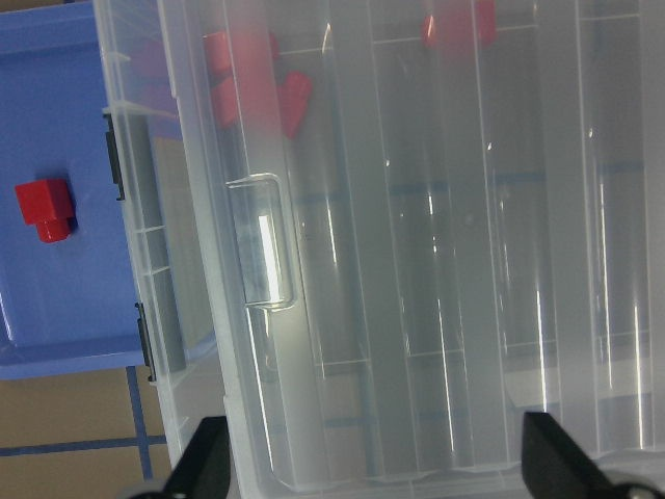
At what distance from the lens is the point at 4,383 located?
49.4cm

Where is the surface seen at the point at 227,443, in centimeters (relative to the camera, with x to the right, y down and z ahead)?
(-3.3, 5.8, 14.5)

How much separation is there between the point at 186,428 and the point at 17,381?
0.276 meters

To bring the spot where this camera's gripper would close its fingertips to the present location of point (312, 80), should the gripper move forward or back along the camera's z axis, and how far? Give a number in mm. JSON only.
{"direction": "forward", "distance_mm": 280}

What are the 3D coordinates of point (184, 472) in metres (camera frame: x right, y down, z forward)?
(-0.036, 0.052, 0.114)

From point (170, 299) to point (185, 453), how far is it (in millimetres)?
216

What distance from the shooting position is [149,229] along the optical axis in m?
0.305

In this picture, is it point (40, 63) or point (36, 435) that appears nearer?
point (40, 63)

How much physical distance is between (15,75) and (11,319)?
23.7 centimetres

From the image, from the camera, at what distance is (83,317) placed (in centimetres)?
48.2

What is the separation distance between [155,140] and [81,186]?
19.1 centimetres

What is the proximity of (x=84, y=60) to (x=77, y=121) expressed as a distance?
2.19 inches

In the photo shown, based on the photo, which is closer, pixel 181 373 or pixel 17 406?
pixel 181 373

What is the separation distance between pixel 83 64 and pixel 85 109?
4.0 cm

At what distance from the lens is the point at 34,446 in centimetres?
50.8

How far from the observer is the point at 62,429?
0.504 meters

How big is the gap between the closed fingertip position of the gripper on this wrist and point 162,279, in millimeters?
204

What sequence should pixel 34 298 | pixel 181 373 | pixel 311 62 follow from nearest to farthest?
1. pixel 181 373
2. pixel 311 62
3. pixel 34 298

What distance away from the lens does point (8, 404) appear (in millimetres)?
499

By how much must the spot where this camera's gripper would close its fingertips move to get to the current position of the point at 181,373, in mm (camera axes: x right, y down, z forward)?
(-118, 27, 171)

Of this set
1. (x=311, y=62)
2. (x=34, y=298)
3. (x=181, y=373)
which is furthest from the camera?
(x=34, y=298)

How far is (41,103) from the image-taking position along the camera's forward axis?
45.2 cm

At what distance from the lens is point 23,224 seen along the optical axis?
1.540ft

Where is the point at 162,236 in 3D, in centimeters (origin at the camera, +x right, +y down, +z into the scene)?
(-11.5, -1.0, 32.0)

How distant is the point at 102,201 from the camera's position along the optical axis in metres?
0.466

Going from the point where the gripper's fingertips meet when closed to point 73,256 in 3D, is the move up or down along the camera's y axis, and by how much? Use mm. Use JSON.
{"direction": "up", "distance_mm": 53}

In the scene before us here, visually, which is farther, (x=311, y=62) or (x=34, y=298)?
(x=34, y=298)
